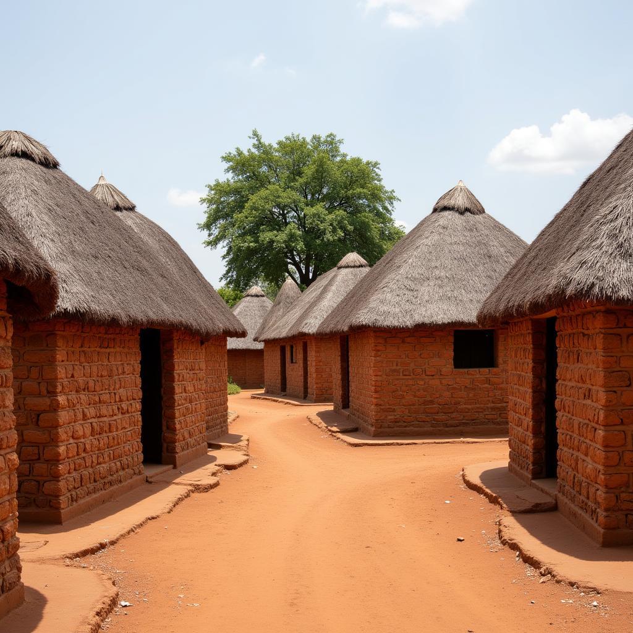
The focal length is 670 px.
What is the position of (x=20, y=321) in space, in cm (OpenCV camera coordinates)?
(-294, 5, 666)

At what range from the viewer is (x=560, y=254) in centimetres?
657

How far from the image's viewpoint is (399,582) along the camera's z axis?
553 centimetres

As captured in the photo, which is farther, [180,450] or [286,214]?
[286,214]

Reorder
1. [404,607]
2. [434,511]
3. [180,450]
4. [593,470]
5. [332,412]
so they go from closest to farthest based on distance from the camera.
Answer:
1. [404,607]
2. [593,470]
3. [434,511]
4. [180,450]
5. [332,412]

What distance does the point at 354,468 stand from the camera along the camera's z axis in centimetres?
1080

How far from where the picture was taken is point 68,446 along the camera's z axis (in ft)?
22.8

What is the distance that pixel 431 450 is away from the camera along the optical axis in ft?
39.5

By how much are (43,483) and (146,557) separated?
1447 millimetres

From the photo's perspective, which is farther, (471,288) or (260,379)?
(260,379)

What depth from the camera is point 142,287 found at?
8.96 m

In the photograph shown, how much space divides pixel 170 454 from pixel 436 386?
214 inches

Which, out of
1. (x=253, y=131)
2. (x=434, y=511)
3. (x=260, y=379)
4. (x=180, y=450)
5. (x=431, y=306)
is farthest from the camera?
(x=253, y=131)

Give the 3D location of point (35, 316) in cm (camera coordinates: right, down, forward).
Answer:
(-239, 0, 569)

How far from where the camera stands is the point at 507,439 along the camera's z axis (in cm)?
1295

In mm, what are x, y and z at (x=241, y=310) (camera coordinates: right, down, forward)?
(-3611, -312, 32219)

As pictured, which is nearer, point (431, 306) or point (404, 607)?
point (404, 607)

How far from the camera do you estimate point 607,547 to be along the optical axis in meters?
5.58

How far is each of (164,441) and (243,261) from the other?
2581 centimetres

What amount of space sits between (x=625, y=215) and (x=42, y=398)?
5.80 metres

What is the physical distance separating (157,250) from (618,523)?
9203 millimetres

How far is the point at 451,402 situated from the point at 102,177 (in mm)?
8321

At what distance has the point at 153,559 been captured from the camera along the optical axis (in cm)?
612
